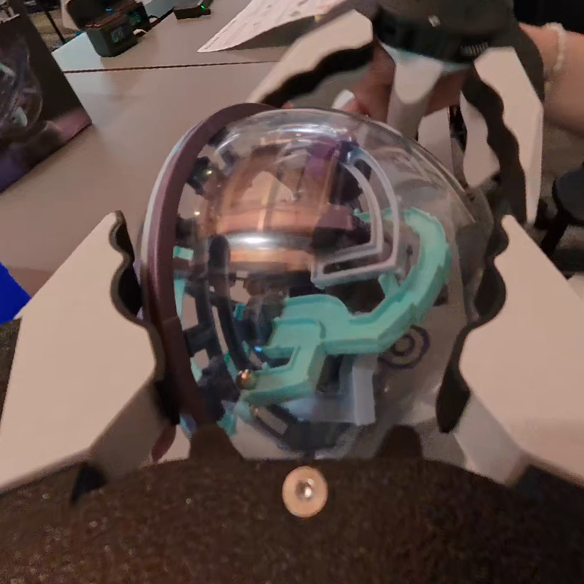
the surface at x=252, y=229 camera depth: 5 in
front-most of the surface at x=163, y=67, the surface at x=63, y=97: the surface at x=63, y=97
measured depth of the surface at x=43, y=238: 14 in
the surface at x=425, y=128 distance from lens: 14 in
